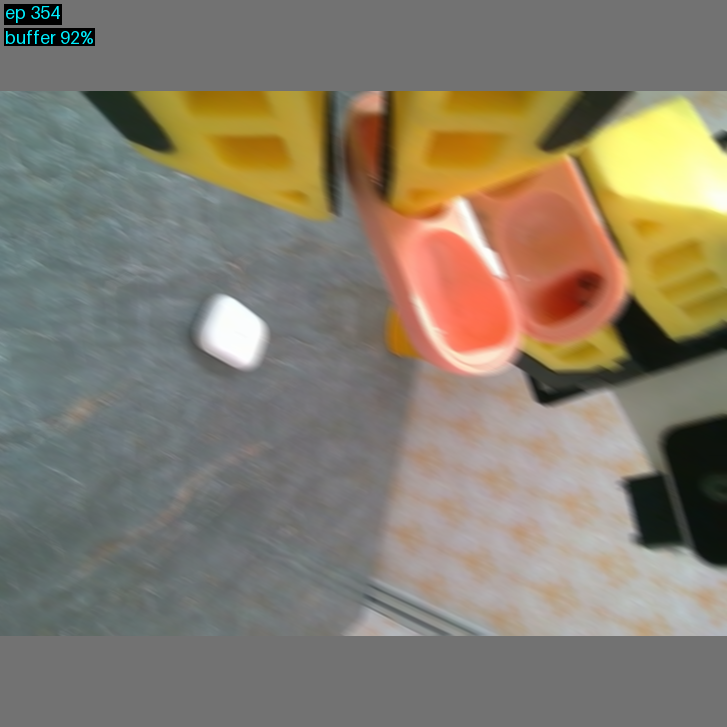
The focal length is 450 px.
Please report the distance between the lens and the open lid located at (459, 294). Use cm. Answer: 9.0 centimeters.
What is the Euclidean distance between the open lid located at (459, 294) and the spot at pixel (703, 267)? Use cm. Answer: 5.7 centimeters.
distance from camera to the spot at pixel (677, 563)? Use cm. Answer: 61.6 centimeters.
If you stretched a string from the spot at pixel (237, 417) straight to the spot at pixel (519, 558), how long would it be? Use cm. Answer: 55.6 centimeters.
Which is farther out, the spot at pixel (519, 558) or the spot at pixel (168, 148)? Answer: The spot at pixel (519, 558).
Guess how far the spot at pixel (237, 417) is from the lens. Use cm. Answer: 37.4 centimeters.
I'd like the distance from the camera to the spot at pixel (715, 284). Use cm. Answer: 10.2 centimeters.
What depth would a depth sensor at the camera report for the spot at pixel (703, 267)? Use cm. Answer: 9.7 centimeters.
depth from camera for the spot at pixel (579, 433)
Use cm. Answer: 68.7 centimeters.
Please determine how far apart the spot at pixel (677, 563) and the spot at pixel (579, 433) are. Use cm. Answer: 21.3 centimeters.
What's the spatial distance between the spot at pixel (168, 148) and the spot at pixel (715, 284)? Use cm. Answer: 11.8 centimeters.
